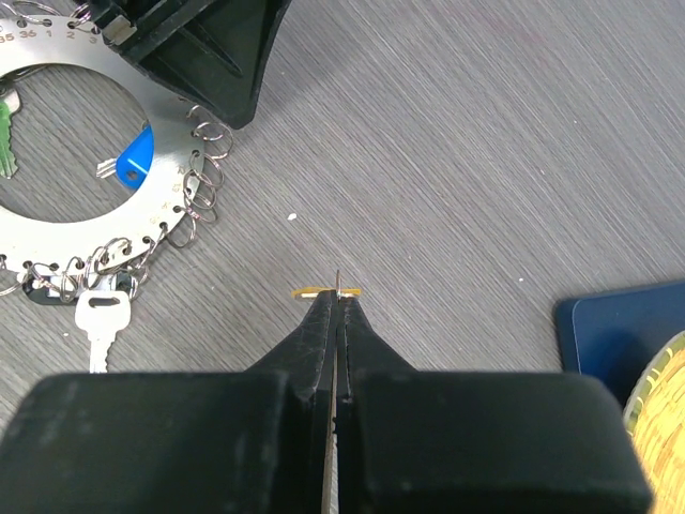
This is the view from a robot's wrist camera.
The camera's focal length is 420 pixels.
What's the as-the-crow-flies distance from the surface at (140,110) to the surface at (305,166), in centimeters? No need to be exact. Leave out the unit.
10

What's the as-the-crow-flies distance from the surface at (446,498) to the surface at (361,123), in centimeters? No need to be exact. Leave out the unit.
28

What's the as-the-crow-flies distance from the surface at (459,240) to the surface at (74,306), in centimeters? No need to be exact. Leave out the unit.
24

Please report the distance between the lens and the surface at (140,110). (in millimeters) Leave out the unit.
238

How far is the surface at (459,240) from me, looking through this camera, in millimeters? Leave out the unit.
293

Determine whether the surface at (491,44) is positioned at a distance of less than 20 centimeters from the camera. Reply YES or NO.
NO

